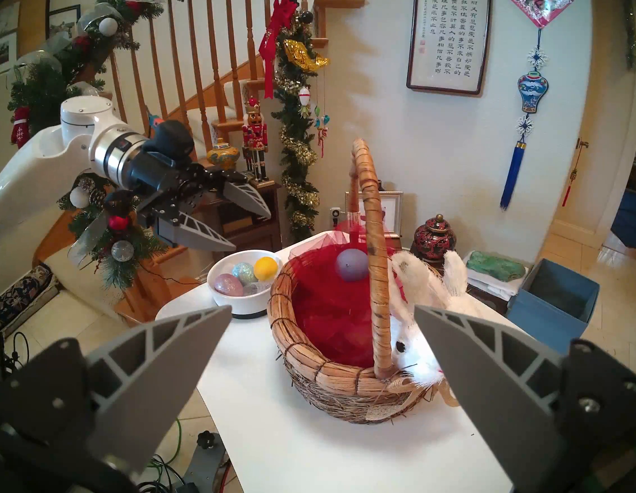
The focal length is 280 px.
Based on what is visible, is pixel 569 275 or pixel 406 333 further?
pixel 569 275

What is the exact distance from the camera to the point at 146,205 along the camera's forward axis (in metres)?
0.279

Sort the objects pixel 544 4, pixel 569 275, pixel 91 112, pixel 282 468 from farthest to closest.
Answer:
pixel 569 275, pixel 544 4, pixel 91 112, pixel 282 468

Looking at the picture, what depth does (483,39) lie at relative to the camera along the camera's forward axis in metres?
1.009

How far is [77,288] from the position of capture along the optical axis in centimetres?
155.9

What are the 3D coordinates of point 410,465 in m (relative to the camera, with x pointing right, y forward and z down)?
(0.098, 0.263, 0.236)

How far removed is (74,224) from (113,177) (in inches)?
30.80

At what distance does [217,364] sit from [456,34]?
59.99 inches

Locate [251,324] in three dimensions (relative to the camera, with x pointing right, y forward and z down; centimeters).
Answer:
(-10.9, 44.5, 12.8)

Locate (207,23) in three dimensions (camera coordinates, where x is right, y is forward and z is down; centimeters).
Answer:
(-51.8, 109.2, -103.2)

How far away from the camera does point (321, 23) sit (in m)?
1.200

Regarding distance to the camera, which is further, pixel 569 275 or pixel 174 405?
pixel 569 275

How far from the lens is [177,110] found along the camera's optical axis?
1.209 m

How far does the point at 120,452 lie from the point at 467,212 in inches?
64.24

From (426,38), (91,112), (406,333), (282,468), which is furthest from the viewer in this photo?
(426,38)

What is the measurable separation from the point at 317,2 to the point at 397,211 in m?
1.154

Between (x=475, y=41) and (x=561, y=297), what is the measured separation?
134.2 cm

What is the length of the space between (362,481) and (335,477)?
0.090ft

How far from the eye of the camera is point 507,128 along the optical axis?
113.4 cm

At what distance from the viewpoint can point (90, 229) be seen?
819 millimetres

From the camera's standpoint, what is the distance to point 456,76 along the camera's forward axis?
1.142 metres

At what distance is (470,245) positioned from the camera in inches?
58.44

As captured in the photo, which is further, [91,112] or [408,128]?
[408,128]
